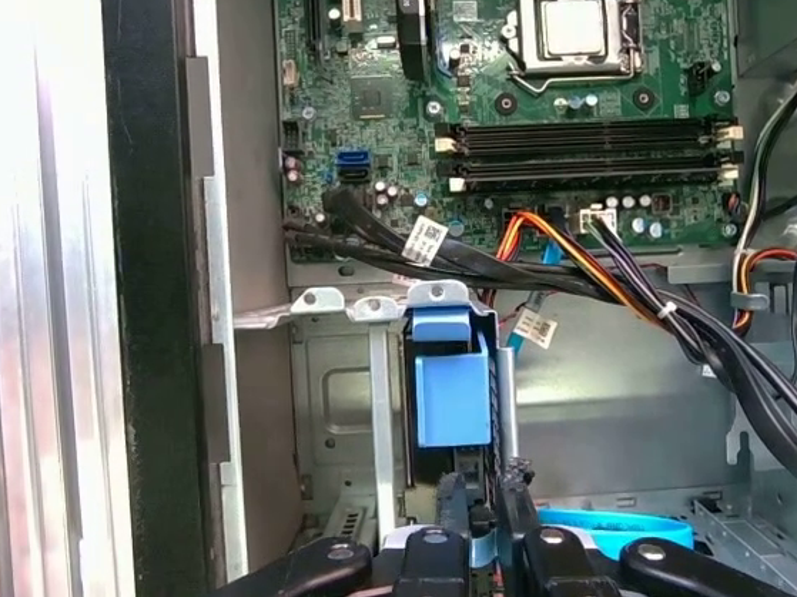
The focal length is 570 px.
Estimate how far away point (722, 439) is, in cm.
32.6
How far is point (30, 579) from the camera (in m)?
0.31
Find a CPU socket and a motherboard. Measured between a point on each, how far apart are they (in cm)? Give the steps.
CPU socket: at (578, 33), depth: about 30.0 cm
Motherboard: at (479, 76), depth: about 30.2 cm
Gap across the image: about 5.7 cm
Depth gap = 30.2 - 30.0 = 0.2 cm
Total distance = sqrt(gap across the image^2 + depth gap^2) = sqrt(5.7^2 + 0.2^2) = 5.7 cm
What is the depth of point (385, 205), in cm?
29.6
